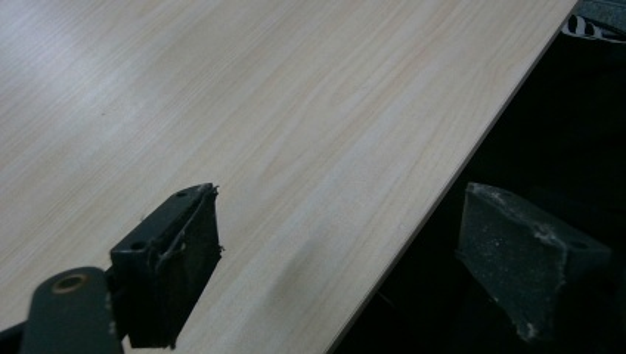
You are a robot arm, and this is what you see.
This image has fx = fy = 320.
**Please report the distance between the lens and pixel <99, 118>.**
19.1 centimeters

**Please report the distance between the lens and pixel <303, 210>.**
13.6 centimeters

**Please report the distance between the lens and pixel <21, 307>.**
14.4 centimeters

**Please report the distance between the lens and pixel <222, 134>.**
16.4 centimeters

**Please report the distance between the lens and pixel <53, 173>.**
18.0 centimeters

